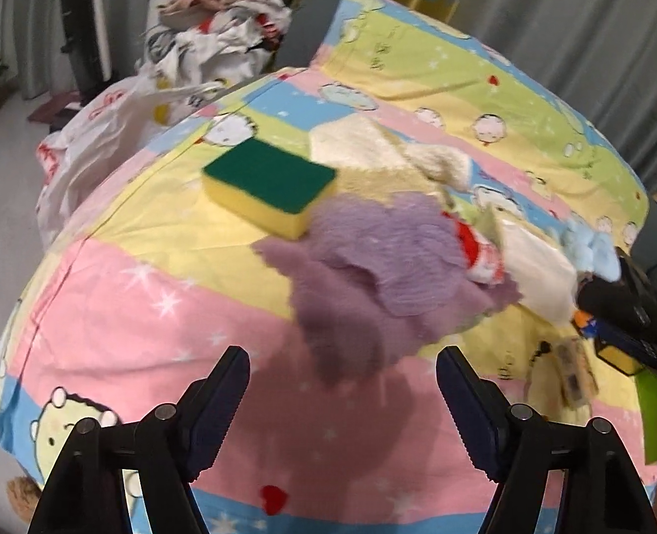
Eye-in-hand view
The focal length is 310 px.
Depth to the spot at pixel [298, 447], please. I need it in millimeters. 148 mm
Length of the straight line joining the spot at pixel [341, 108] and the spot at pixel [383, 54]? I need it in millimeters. 205 mm
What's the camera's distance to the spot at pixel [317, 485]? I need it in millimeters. 136 mm
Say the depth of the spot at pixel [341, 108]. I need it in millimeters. 410 mm
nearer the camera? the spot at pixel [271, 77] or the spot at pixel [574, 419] The spot at pixel [574, 419]
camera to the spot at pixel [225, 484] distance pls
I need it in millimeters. 122 mm
